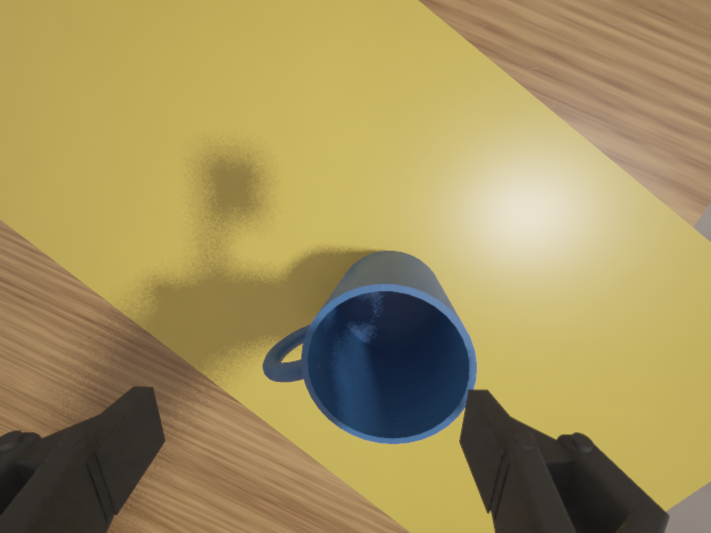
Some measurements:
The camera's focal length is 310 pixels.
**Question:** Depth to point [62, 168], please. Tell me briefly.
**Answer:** About 23.2 cm from the camera.

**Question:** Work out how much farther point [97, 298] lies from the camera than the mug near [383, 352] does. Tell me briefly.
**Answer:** 3.3 cm more distance.

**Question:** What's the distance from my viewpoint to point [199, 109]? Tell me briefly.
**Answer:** About 21.0 cm from the camera.

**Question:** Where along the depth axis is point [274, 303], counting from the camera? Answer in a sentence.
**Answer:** The depth is 23.2 cm.

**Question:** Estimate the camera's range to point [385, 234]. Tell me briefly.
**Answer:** Around 21.1 cm.

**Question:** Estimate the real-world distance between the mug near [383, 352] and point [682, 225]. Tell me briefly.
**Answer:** About 20.3 cm.

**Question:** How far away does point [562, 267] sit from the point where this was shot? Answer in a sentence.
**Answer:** It's about 20.1 cm away.

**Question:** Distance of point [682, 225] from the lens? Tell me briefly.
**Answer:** Approximately 18.8 cm.

